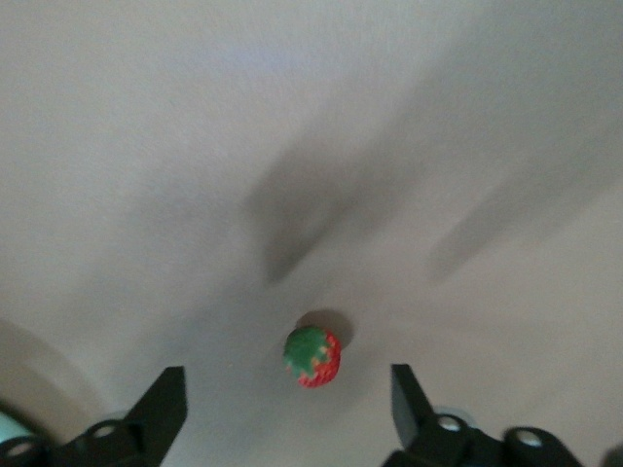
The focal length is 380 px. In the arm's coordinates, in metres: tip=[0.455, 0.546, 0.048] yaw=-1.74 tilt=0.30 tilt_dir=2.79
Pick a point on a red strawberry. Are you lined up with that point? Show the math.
Red strawberry: at (312, 349)
Where the gripper would land: (297, 311)
Offset right in the image: about 0.009 m
Offset up in the image: about -0.013 m
Image right, in the arm's axes = (cos(yaw), sin(yaw)) = (cos(-1.74), sin(-1.74)) = (-0.168, -0.986)
Image up, in the arm's axes = (-sin(yaw), cos(yaw)) = (0.986, -0.168)
Move = offset right * image right + offset up * image up = 0.009 * (-0.168, -0.986) + (-0.013) * (0.986, -0.168) = (-0.014, -0.007) m
New position = tip + move = (0.455, 0.546) + (-0.014, -0.007) = (0.441, 0.539) m
Length of the move = sqrt((-0.014)^2 + (-0.007)^2) = 0.016 m
Lined up (within 0.02 m)? 0.016 < 0.02, so yes
